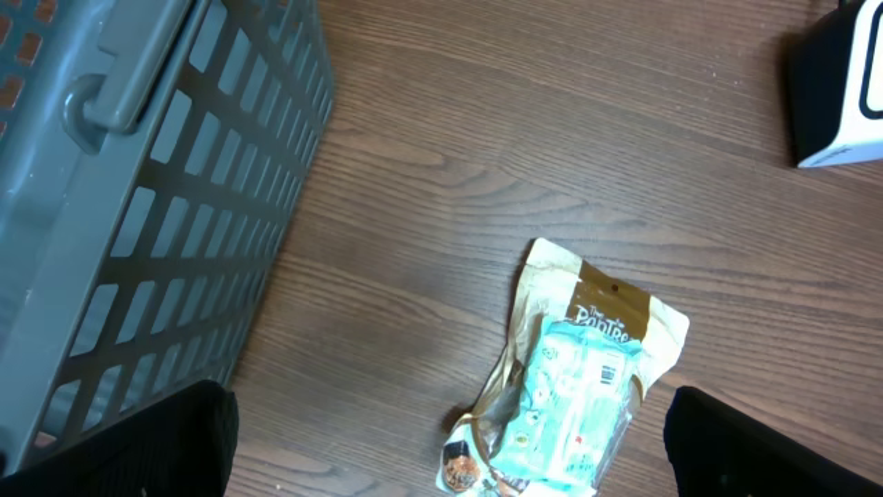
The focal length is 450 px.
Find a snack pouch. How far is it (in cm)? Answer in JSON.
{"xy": [580, 373], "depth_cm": 33.5}
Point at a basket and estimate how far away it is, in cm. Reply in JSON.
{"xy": [124, 207], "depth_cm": 13.8}
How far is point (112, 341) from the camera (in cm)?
17.7
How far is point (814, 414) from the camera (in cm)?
38.8
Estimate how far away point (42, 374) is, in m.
0.13
